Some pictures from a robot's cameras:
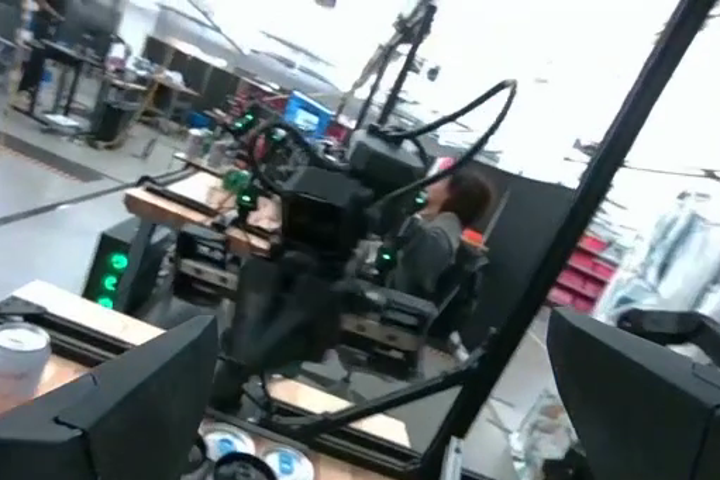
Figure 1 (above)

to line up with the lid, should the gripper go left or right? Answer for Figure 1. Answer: left
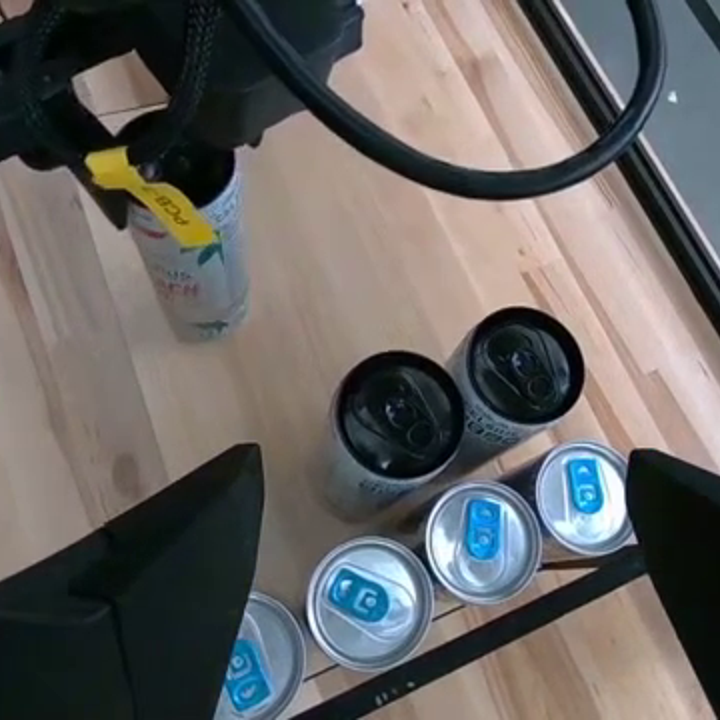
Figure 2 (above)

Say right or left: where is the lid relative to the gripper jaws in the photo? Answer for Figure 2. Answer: right
